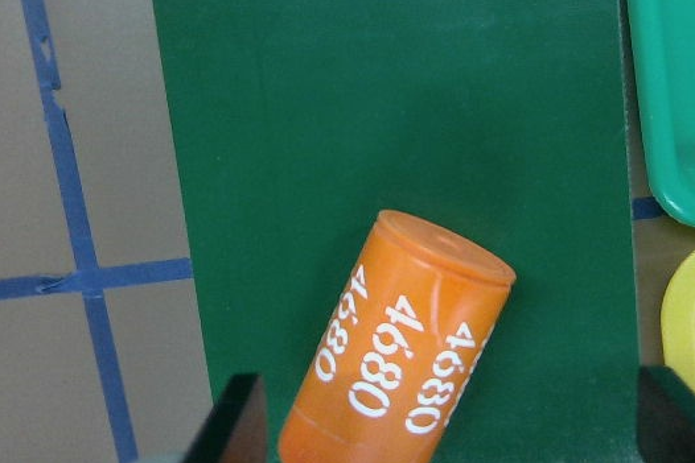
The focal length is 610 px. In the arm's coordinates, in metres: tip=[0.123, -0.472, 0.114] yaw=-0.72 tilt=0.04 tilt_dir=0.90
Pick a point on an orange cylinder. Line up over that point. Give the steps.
Orange cylinder: at (423, 296)
Going straight down, the gripper lands at: (445, 372)
Offset right in the image: about -0.005 m
Offset up in the image: about 0.022 m
Image right, in the arm's axes = (cos(yaw), sin(yaw)) = (cos(-0.72), sin(-0.72)) = (0.752, -0.659)
Image up, in the arm's axes = (-sin(yaw), cos(yaw)) = (0.659, 0.752)
Move = offset right * image right + offset up * image up = -0.005 * (0.752, -0.659) + 0.022 * (0.659, 0.752) = (0.011, 0.020) m
Target = tip + move = (0.123, -0.472) + (0.011, 0.020) = (0.134, -0.452) m
Distance to move = sqrt(0.011^2 + 0.020^2) = 0.023 m
Lined up to begin with (within 0.02 m)? 0.023 >= 0.02, so no
